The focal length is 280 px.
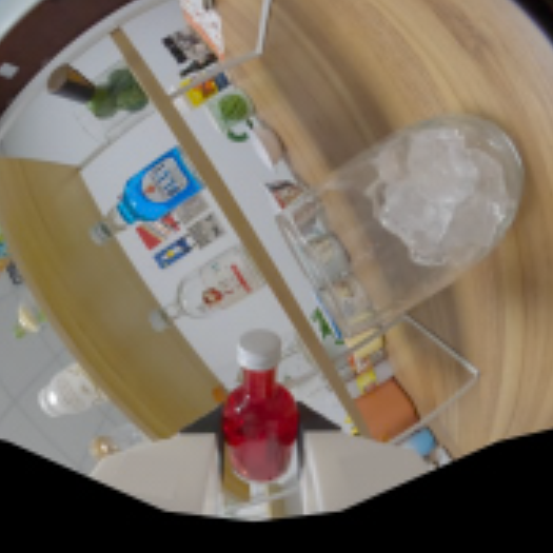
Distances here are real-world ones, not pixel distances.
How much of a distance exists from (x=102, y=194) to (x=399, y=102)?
2208mm

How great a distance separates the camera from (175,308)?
0.205m

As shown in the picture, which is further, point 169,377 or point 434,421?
point 434,421

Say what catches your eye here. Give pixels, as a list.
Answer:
- wooden desk (374,30)
- clear glass (412,225)

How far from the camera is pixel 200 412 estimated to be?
304 mm

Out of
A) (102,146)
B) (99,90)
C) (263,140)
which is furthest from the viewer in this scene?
(263,140)

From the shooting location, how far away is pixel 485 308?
0.649 feet

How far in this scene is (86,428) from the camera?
4.548 feet

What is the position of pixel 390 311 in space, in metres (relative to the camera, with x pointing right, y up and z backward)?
(0.045, -0.014, -0.101)

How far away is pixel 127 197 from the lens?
0.172 meters

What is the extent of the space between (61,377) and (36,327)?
0.061 m

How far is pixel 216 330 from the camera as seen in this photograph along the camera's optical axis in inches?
85.29

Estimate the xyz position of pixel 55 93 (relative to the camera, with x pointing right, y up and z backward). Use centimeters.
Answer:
(-12.9, 11.2, -9.3)

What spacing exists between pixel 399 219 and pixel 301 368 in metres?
1.528

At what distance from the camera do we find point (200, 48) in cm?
47.1

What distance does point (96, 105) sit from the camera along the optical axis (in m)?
0.137

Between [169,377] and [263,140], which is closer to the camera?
[169,377]

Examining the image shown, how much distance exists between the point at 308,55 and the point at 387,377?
2.646 ft
